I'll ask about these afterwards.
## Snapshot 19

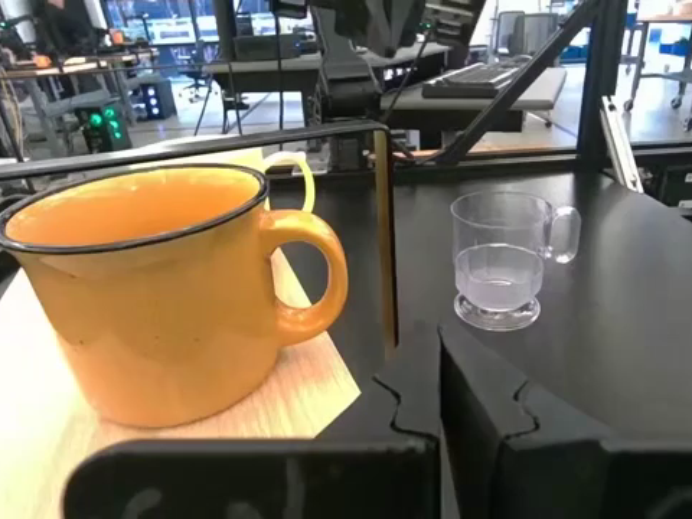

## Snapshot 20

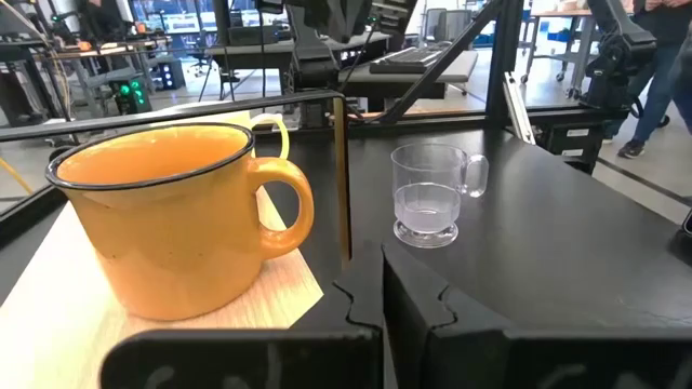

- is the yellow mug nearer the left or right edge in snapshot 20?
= left
